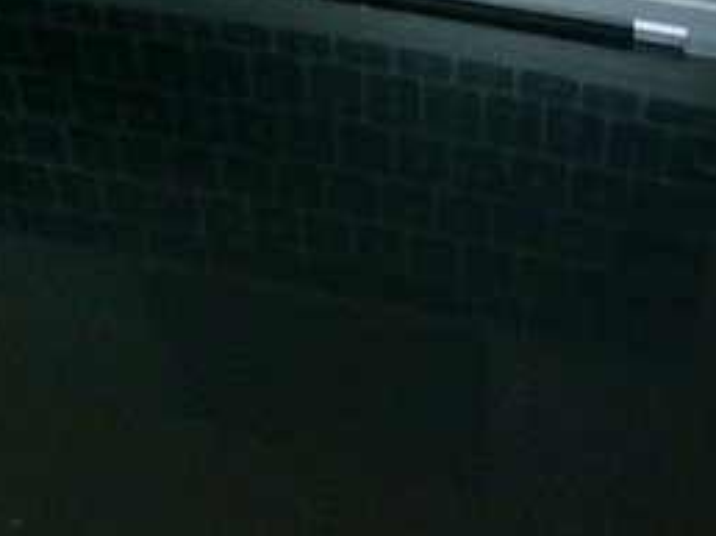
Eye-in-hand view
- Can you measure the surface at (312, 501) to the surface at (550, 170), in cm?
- Around 10.6 centimetres
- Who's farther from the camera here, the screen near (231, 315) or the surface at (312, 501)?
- The screen near (231, 315)
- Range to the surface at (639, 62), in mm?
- Around 289 millimetres
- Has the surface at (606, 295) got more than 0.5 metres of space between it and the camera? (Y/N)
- N
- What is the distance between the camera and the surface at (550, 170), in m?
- Around 0.255 metres
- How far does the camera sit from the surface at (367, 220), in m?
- Around 0.244 metres
